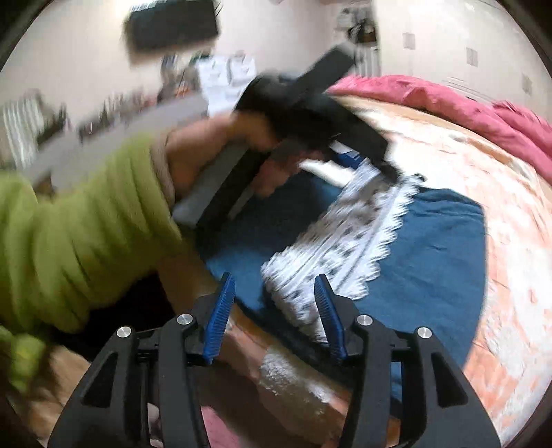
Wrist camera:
> What is the depth value of the point at [330, 403]?
11.0 cm
> What's the z-distance of the point at [274, 108] from the camera?
13.0 cm
> Could you estimate how far the point at [366, 136] is from the camera?
13.9 cm
> Estimate depth: the point at [150, 117].
104.1 cm
> Depth check: which is nearer the camera, the point at [357, 71] or the point at [437, 251]?
the point at [437, 251]
> distance from camera to the point at [417, 252]?
16.3 cm
> Tell me how far it is between the point at [437, 251] and the point at [357, 71].
358.7 cm
